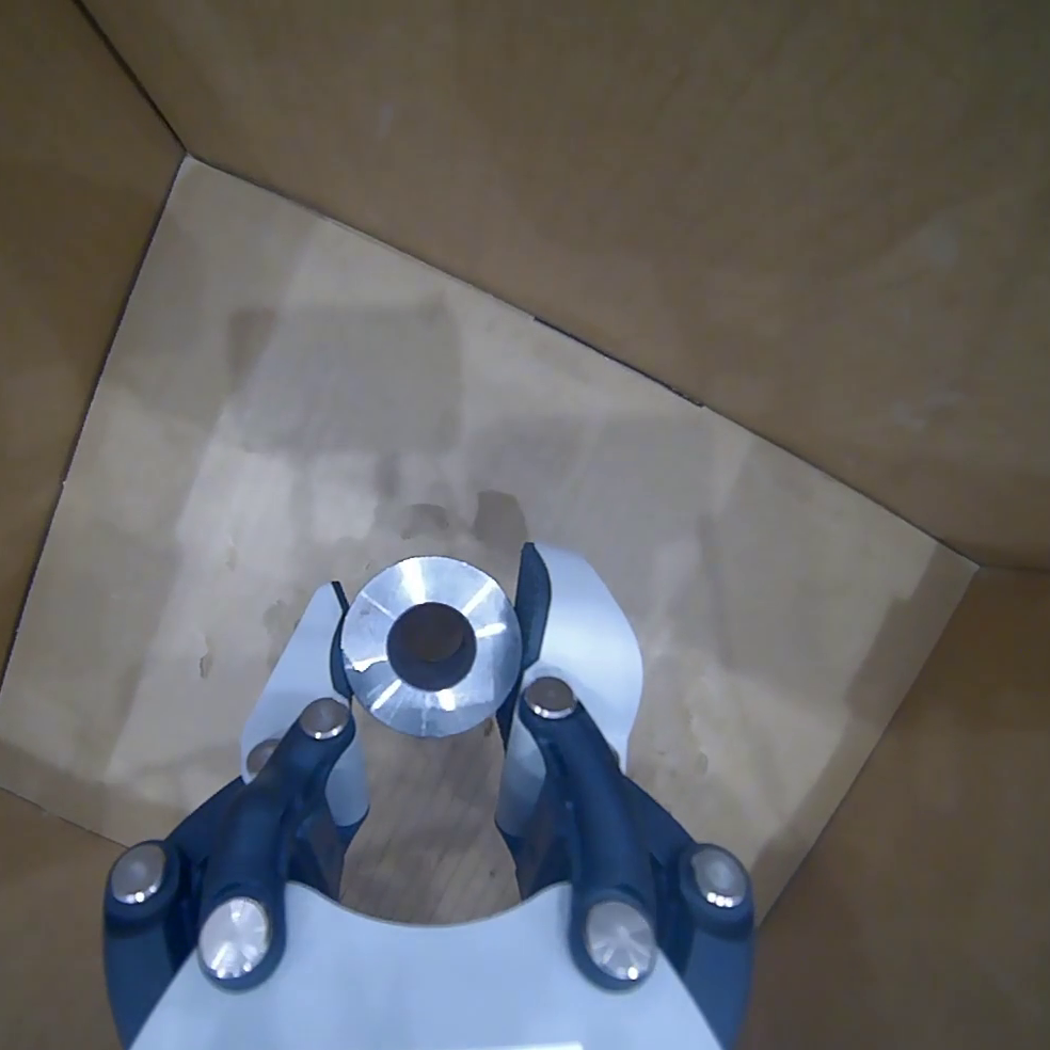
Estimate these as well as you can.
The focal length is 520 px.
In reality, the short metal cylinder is 4 cm wide.
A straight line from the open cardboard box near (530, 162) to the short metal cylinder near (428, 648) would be 10 cm long.
